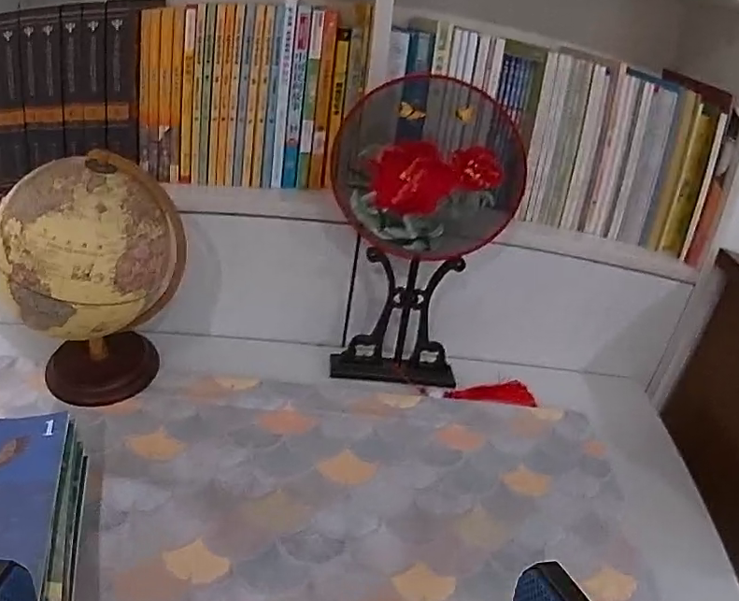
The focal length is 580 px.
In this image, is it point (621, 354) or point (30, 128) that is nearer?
point (30, 128)

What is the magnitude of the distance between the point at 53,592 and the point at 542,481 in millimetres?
482

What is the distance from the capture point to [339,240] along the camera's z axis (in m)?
0.68

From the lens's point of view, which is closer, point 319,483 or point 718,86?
point 319,483

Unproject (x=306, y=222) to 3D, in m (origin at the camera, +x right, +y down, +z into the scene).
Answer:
(-0.070, -0.090, 0.663)

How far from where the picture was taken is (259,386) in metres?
0.64

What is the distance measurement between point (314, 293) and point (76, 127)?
0.35 meters

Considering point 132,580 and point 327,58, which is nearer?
point 132,580

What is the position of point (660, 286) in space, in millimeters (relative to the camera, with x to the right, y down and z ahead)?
(405, -34, 730)

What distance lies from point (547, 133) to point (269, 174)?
0.34m

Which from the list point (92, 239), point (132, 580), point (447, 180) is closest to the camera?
point (132, 580)

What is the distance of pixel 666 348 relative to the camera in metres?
0.78

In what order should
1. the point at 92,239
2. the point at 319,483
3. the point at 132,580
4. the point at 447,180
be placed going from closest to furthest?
1. the point at 132,580
2. the point at 92,239
3. the point at 319,483
4. the point at 447,180

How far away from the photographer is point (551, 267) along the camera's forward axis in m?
0.71

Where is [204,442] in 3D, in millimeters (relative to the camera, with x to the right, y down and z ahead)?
(-164, 140, 544)

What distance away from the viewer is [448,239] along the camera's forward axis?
0.62m

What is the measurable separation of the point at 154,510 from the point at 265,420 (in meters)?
0.17

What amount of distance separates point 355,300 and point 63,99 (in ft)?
1.40

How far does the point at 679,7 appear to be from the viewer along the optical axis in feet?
2.40

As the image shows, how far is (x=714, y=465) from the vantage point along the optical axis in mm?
668

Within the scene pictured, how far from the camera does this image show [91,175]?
0.48 metres

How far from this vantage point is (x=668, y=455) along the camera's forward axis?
0.66 metres

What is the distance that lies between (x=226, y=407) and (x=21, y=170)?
1.276ft
